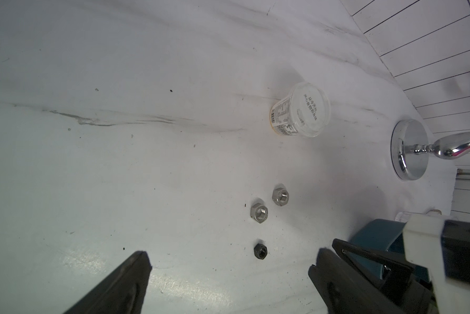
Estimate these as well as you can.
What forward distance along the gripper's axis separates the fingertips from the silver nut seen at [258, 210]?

Approx. 14.3 centimetres.

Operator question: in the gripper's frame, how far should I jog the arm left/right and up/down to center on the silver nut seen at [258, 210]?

The gripper should go 4.7 centimetres right and 10.1 centimetres down.

